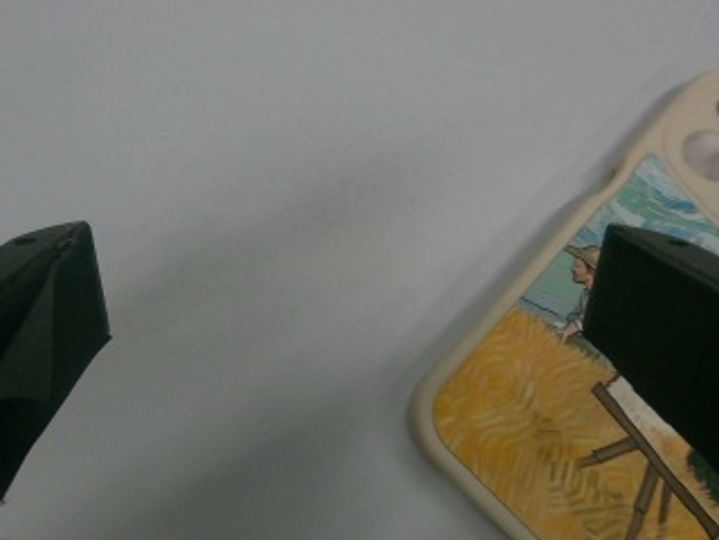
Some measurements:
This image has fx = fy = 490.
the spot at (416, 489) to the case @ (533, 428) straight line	1.3 in
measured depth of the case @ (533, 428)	5.1 in
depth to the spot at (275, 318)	5.5 in
